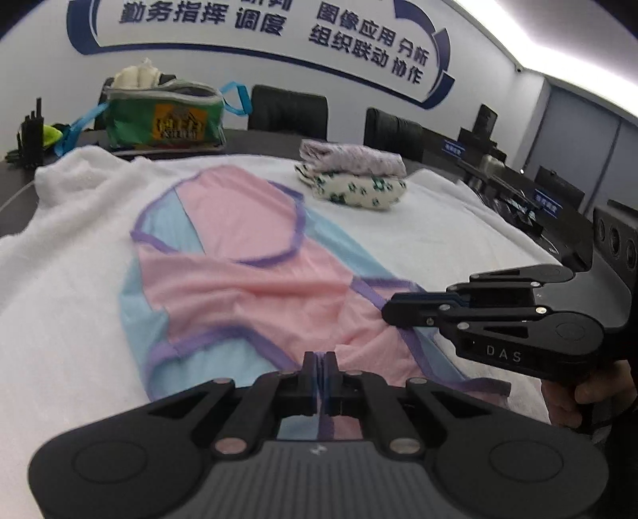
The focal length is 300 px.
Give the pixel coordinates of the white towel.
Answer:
(60, 280)

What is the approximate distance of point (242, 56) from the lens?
180.7 cm

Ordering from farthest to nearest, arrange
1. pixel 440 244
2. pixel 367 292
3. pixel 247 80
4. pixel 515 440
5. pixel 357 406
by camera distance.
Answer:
1. pixel 247 80
2. pixel 440 244
3. pixel 367 292
4. pixel 357 406
5. pixel 515 440

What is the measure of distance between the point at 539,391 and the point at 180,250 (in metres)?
0.410

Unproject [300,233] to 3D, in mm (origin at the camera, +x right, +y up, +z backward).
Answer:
(-24, 67, -359)

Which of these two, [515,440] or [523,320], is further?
[523,320]

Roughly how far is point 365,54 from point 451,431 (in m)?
3.092

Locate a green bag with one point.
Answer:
[164, 120]

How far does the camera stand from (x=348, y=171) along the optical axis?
1.523ft

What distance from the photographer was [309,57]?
2.014 metres

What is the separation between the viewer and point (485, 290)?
0.195 meters

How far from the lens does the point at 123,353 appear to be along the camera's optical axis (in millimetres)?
168

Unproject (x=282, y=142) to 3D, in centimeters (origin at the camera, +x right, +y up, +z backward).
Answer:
(-11.5, 45.0, -83.7)

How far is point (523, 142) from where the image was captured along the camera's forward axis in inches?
123.47

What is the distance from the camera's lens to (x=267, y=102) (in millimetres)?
1409

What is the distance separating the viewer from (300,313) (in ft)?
0.768

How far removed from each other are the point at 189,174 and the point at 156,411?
0.463m

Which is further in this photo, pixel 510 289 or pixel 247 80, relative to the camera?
pixel 247 80

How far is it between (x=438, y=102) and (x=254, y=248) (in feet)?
11.646
